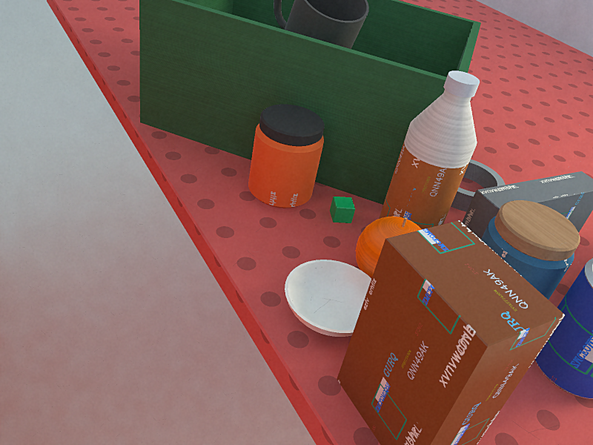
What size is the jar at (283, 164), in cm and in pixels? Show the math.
True size ≈ 11.6 cm
Opposite edges: (275, 206), (295, 105)
Apparent size = √((295 - 275)² + (206 - 105)²) = 103 px
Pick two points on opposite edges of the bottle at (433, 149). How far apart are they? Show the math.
True size ≈ 6.6 cm
Opposite edges: (404, 139), (469, 161)
Apparent size = √((469 - 404)² + (161 - 139)²) = 69 px
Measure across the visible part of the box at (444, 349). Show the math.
True size ≈ 11.8 cm
Opposite edges: (365, 295), (510, 394)
Apparent size = √((510 - 365)² + (394 - 295)²) = 176 px
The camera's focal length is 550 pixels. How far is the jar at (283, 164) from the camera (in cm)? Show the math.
Depth = focal length × true size / apparent size = 550 × 11.6 / 103 = 61.9 cm
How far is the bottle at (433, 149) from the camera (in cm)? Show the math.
Depth = focal length × true size / apparent size = 550 × 6.6 / 69 = 52.6 cm
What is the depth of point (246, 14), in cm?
86.7
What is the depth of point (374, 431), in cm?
42.2
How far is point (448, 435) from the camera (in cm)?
37.1
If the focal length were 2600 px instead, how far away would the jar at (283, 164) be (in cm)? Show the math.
Depth = focal length × true size / apparent size = 2600 × 11.6 / 103 = 292.8 cm
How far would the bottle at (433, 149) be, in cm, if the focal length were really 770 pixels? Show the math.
Depth = focal length × true size / apparent size = 770 × 6.6 / 69 = 73.7 cm
